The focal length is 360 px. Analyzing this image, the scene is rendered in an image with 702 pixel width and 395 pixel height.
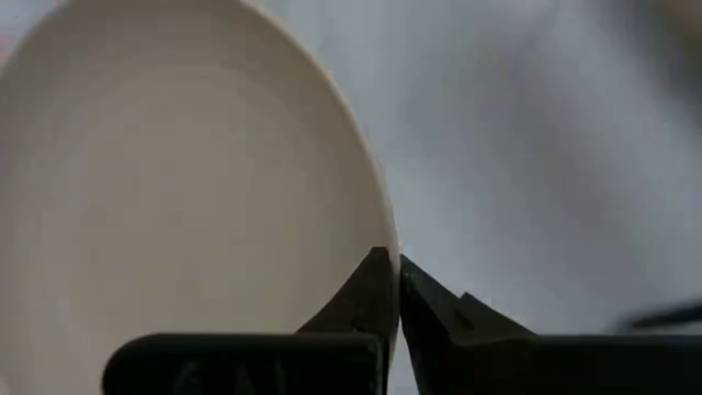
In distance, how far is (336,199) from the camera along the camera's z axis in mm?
128

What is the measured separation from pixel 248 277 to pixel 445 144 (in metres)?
0.194

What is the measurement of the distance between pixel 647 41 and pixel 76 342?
19.57 inches

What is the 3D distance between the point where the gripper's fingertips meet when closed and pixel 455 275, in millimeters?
139

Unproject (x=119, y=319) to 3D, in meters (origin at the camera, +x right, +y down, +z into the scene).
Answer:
(-0.099, 0.051, 0.149)

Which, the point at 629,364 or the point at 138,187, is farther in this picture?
the point at 138,187

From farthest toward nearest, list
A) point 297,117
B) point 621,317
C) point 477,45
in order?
point 477,45 > point 621,317 > point 297,117

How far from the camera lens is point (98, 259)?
152 millimetres

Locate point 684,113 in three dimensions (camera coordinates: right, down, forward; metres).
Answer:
(0.291, -0.075, 0.307)

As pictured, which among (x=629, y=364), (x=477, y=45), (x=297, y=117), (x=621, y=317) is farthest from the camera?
(x=477, y=45)

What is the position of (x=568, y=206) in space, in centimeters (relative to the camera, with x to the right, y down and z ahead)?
(15.9, 0.6, 25.9)

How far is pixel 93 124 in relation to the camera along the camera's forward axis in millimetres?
148

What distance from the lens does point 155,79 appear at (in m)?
0.141

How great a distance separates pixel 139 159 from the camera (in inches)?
5.71

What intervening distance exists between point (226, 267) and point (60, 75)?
10.3 centimetres

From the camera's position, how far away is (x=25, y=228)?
0.500 feet

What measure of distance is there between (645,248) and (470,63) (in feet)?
0.653

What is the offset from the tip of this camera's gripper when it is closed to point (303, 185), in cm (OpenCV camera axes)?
(-2.9, -2.3, 2.3)

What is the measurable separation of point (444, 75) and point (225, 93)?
8.89 inches

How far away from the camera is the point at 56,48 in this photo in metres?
0.138

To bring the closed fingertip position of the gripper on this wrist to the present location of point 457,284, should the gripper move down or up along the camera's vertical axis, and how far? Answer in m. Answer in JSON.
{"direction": "down", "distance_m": 0.037}

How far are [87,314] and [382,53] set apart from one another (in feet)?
0.922

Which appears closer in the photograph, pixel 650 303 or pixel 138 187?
pixel 138 187

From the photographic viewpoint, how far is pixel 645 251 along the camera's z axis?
0.246m

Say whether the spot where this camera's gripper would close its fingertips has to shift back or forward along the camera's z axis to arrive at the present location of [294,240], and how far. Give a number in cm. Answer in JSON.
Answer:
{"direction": "forward", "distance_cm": 2.4}

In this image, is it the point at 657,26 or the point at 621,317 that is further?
the point at 657,26

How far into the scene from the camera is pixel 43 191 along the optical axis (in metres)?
0.152
